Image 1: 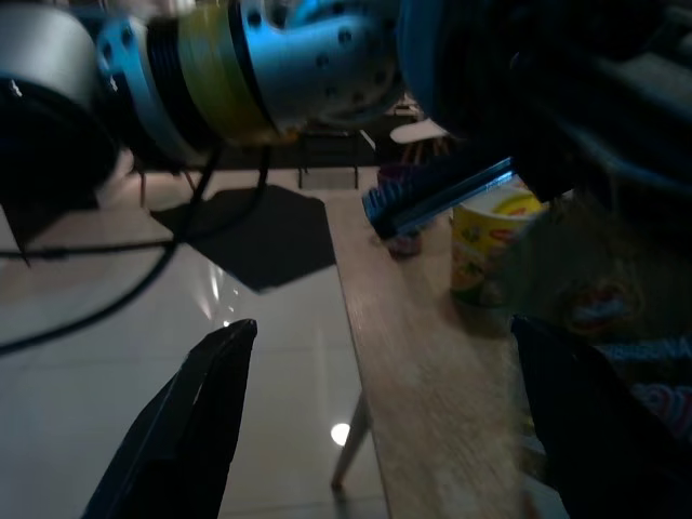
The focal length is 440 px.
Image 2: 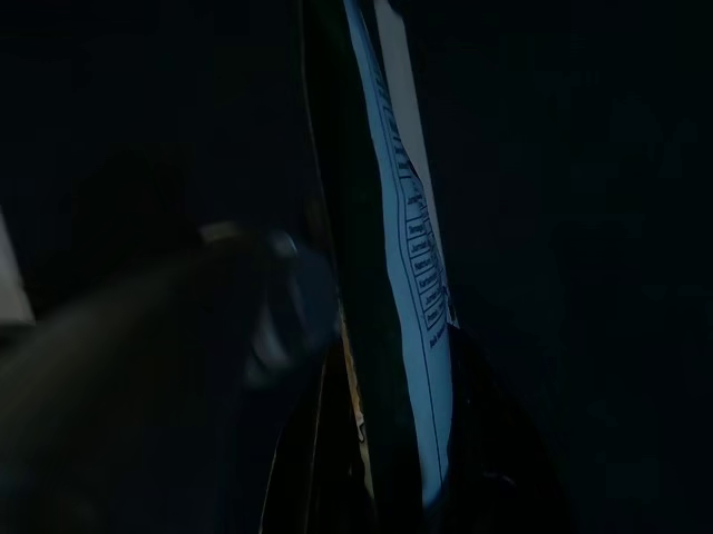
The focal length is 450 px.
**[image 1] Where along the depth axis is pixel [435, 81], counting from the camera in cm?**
12.8

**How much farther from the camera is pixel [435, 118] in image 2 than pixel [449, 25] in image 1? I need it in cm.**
47.1

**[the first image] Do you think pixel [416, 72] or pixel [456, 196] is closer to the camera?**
pixel [456, 196]

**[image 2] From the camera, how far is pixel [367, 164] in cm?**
6.6

